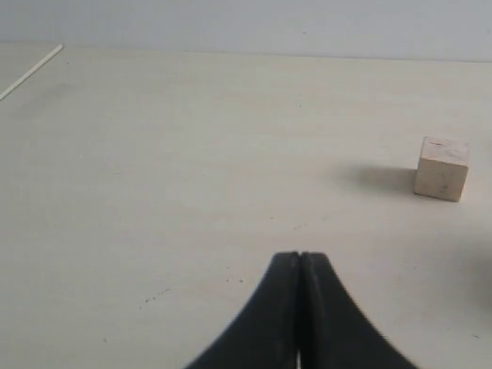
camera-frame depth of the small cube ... 39.5 centimetres
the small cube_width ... 4.0 centimetres
